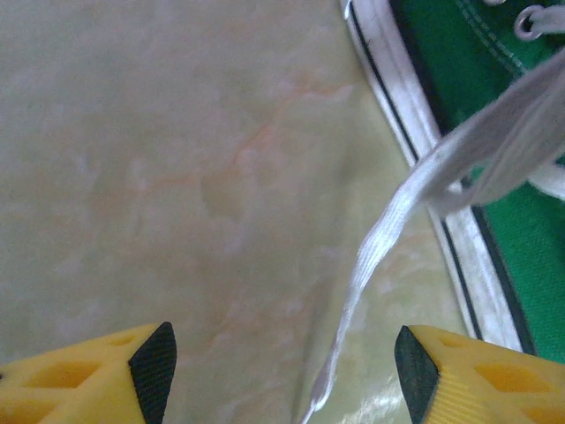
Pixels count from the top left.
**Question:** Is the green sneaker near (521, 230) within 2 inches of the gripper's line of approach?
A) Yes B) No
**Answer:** B) No

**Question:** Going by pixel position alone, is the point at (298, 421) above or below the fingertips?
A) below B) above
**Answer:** A) below

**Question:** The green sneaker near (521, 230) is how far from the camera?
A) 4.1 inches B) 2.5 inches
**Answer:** A) 4.1 inches

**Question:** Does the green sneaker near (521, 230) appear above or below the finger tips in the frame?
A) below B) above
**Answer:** B) above

